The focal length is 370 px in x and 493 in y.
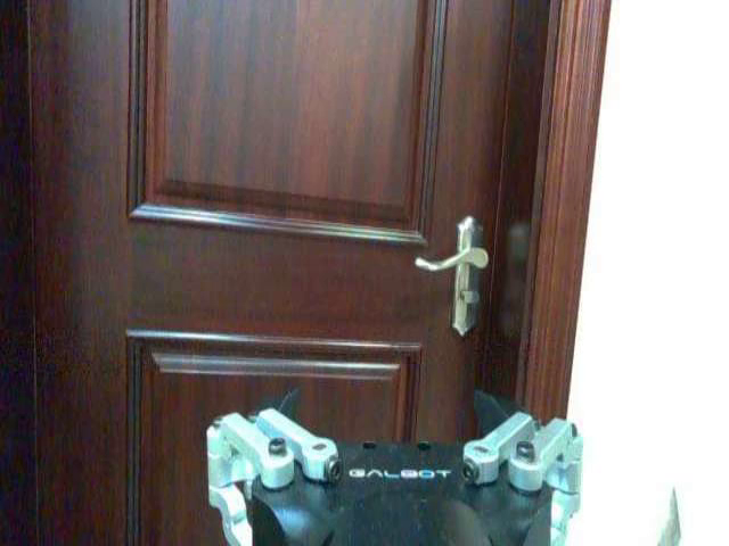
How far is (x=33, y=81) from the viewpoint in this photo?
0.477m

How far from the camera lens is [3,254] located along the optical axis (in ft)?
1.480

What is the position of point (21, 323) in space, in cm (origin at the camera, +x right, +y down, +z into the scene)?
(-45.5, 4.8, 48.1)

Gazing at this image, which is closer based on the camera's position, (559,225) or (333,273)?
(559,225)

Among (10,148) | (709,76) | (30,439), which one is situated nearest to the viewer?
(10,148)

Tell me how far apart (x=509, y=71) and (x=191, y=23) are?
47.7 centimetres

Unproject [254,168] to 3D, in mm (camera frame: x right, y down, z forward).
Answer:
(-169, -117, 543)

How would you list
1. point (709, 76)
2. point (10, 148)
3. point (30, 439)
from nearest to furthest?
point (10, 148), point (30, 439), point (709, 76)

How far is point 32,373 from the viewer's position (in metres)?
0.503

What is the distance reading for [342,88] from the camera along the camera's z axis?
1.826 feet

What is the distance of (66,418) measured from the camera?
52.3cm

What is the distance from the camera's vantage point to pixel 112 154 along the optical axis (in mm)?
507

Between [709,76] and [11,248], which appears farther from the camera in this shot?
[709,76]

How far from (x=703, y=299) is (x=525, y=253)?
0.980 feet

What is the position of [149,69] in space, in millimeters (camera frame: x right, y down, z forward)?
(-303, -212, 508)

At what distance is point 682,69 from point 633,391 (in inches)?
14.49

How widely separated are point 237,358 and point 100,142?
290 mm

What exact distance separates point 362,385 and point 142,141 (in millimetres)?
416

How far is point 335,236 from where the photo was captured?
570 millimetres

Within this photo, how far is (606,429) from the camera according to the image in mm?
569

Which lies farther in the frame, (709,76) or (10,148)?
(709,76)

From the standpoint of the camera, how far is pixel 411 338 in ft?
1.981

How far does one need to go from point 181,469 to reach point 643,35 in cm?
83.3
